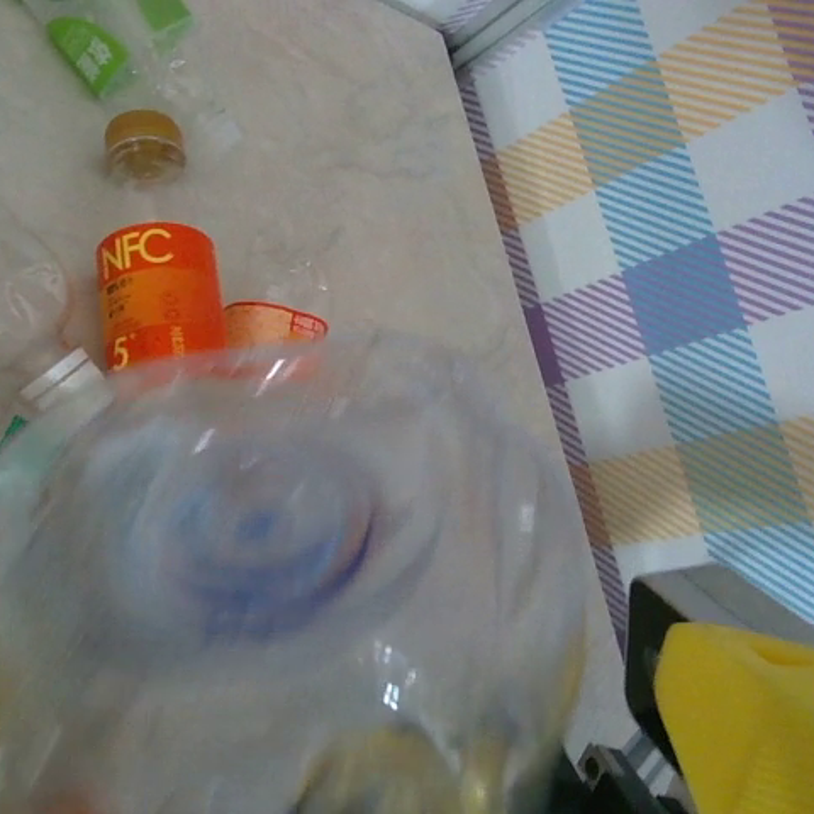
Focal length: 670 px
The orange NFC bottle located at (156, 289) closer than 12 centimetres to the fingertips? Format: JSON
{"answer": false}
